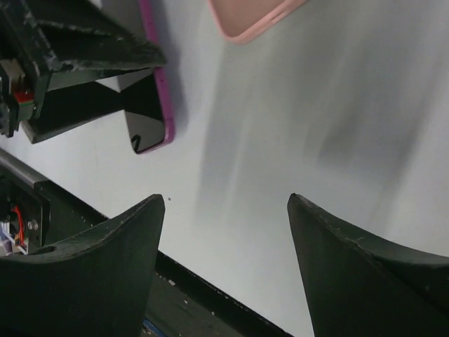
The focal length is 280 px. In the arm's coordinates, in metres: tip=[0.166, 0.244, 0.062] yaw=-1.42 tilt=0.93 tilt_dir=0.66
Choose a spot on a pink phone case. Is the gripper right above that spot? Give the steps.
Pink phone case: at (242, 20)
Where the gripper would land: (264, 188)
Gap right in the picture ≈ -0.014 m
Gap up in the picture ≈ 0.112 m
Picture right, in the arm's axes = (cos(yaw), sin(yaw)) = (cos(-1.42), sin(-1.42)) = (0.150, -0.989)
Picture up, in the arm's axes = (-sin(yaw), cos(yaw)) = (0.989, 0.150)
Move = gap right × picture right + gap up × picture up = -0.014 × (0.150, -0.989) + 0.112 × (0.989, 0.150) = (0.109, 0.031) m
Target = tip + move = (0.166, 0.244) + (0.109, 0.031) = (0.275, 0.275) m
Length of the move = √(0.109² + 0.031²) = 0.113 m
Lined up (within 0.02 m)? 0.113 ≥ 0.02, so no
